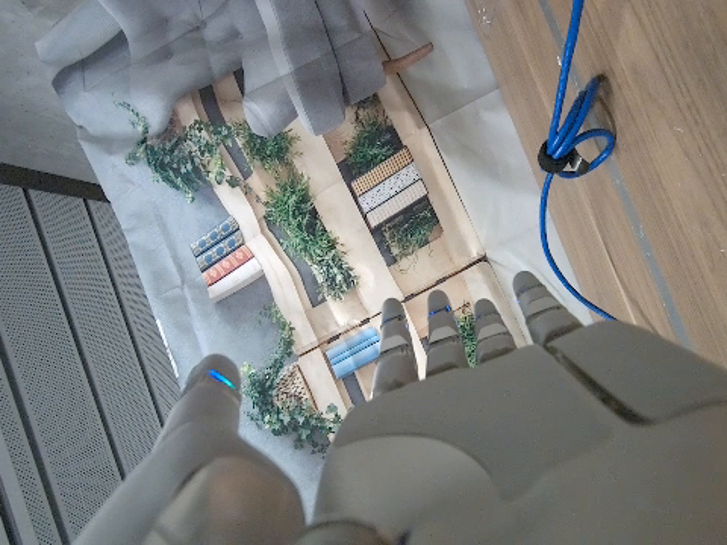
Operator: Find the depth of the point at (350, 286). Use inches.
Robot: 28.7
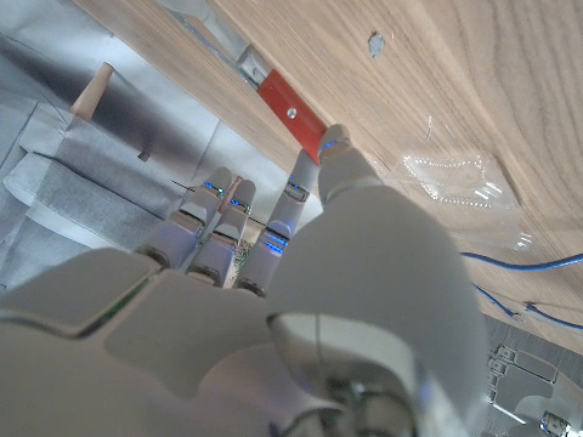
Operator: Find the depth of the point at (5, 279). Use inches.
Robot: 20.5
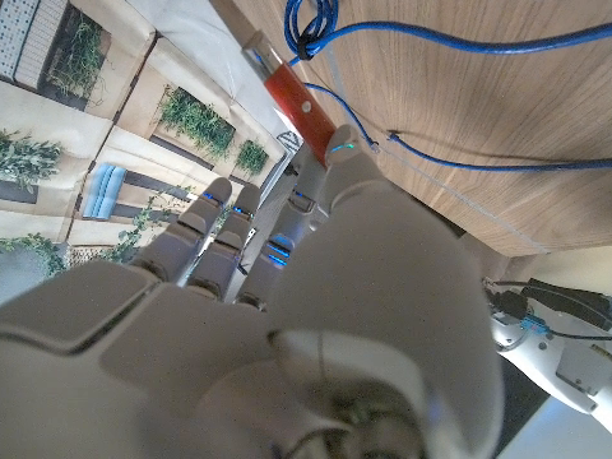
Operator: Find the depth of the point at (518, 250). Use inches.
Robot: 27.4
